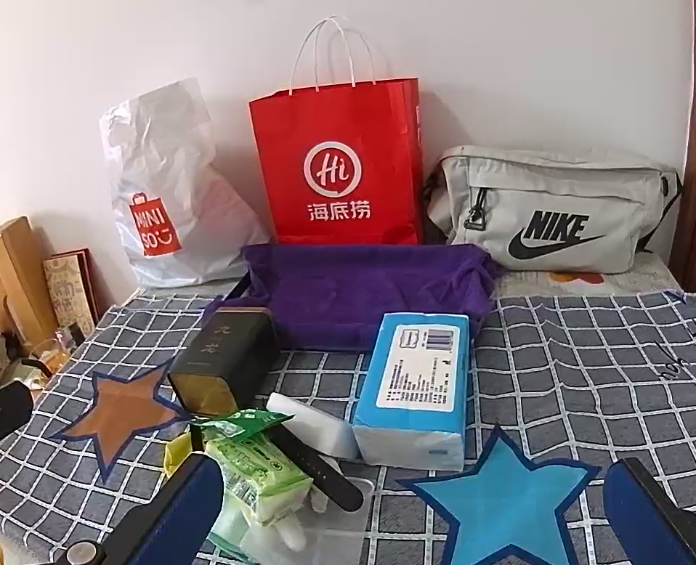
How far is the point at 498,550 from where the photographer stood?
0.27 metres

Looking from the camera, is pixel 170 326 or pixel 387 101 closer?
pixel 387 101

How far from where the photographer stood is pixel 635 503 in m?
0.08

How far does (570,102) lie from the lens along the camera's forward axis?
0.62 metres

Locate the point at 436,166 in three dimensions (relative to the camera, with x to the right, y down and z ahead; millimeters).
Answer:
(132, -181, 667)

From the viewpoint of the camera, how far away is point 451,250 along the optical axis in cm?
63.5

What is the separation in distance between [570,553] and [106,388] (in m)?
0.55

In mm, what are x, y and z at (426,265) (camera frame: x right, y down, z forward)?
(113, -25, 644)

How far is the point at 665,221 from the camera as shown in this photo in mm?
668

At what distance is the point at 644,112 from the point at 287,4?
0.62 m

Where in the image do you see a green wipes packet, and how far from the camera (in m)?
(258, 473), 0.302 m

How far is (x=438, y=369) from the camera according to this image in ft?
1.26

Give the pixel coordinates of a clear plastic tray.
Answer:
(333, 553)

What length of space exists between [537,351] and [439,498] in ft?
0.71

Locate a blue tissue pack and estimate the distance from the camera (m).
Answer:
[415, 387], 0.367 m

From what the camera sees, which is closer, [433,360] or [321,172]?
[433,360]

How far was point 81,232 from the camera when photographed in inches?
36.74

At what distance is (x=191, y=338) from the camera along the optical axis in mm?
587

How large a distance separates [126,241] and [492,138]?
0.63 metres

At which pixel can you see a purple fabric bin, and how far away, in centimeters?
(363, 289), 62.0 centimeters

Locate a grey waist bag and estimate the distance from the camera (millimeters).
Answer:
[555, 210], 571 millimeters

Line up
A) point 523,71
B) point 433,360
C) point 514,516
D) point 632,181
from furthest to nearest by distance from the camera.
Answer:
1. point 523,71
2. point 632,181
3. point 433,360
4. point 514,516
